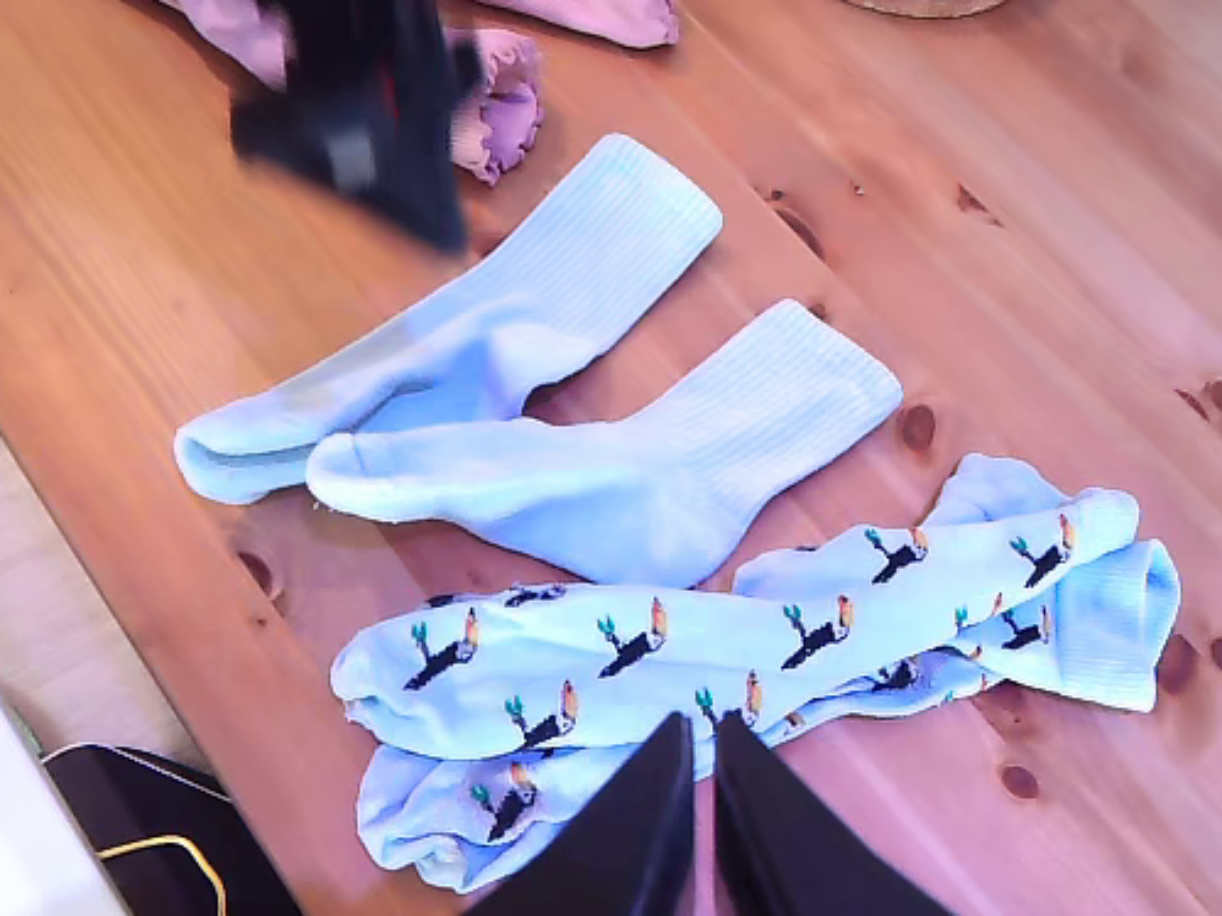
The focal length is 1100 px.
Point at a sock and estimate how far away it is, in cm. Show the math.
Position in the image: (552, 300)
Endpoints: (231, 502), (693, 184)
Apparent span = √((693 - 231)² + (502 - 184)²) = 561 px
Actual span ≈ 23.2 cm
Distance from the camera = focal length · actual span / apparent span = 1100 · 23.2 / 561 = 45.5 cm
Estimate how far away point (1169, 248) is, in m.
0.540
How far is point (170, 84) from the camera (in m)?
0.477
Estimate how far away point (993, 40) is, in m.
0.590
